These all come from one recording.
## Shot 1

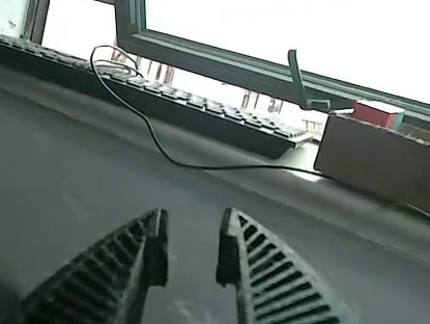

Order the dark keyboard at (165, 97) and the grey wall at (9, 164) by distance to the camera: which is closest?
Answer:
The dark keyboard.
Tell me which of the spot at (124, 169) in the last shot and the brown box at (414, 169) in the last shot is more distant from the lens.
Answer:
The spot at (124, 169) in the last shot.
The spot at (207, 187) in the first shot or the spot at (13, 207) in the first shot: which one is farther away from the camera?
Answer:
The spot at (13, 207) in the first shot is the more distant one.
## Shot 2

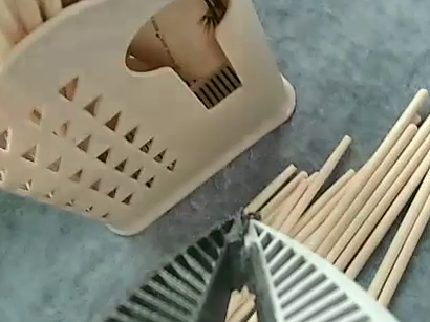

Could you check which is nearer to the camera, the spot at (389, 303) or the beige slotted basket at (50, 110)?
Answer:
The beige slotted basket at (50, 110).
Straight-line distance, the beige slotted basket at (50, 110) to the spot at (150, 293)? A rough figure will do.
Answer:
Looks like 11 centimeters.
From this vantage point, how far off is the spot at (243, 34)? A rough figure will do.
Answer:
Its depth is about 21 centimeters.
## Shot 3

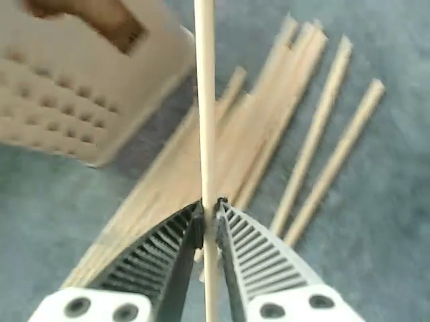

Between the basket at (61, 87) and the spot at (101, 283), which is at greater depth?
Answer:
The basket at (61, 87) lies farther out.
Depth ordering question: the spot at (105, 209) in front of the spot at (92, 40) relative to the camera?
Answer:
no
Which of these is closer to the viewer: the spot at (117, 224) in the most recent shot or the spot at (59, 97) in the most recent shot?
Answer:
I'd say the spot at (59, 97) in the most recent shot.
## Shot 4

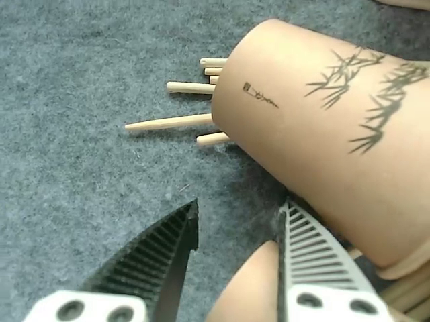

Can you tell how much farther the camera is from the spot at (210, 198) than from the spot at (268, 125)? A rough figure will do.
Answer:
About 6 centimeters.
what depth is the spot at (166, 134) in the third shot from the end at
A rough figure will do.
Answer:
Maybe 24 centimeters.
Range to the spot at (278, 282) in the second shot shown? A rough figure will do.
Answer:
Its depth is about 10 centimeters.
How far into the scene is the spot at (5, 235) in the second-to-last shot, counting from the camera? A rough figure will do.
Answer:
Approximately 27 centimeters.
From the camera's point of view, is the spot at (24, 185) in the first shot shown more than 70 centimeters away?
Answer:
no
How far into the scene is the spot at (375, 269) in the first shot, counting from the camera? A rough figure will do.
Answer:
It's about 39 centimeters away.
